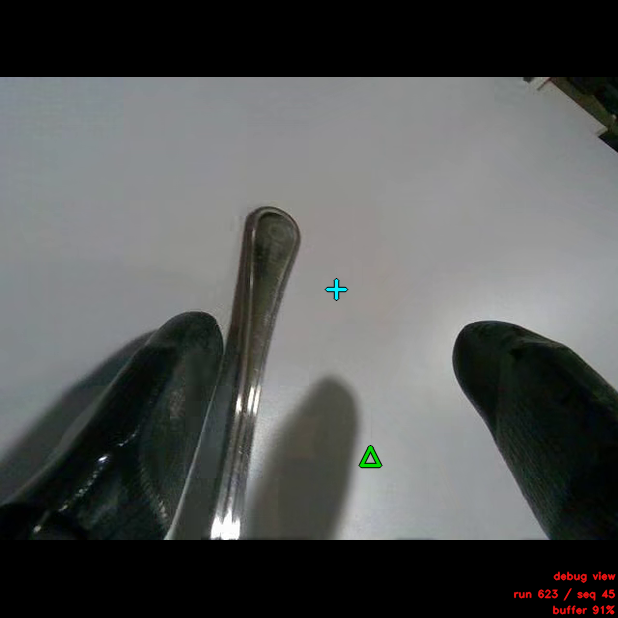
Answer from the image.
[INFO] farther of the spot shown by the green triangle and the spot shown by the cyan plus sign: the spot shown by the cyan plus sign
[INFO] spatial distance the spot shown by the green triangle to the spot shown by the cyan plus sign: 5.7 centimetres
